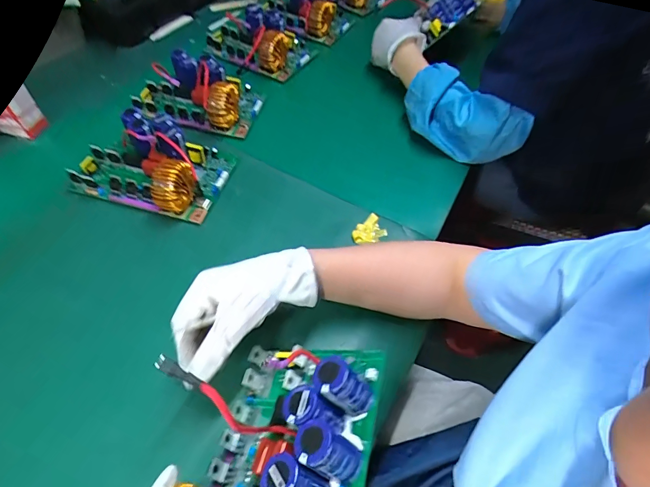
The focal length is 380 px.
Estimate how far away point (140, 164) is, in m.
0.505
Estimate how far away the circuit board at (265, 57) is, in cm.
75.1
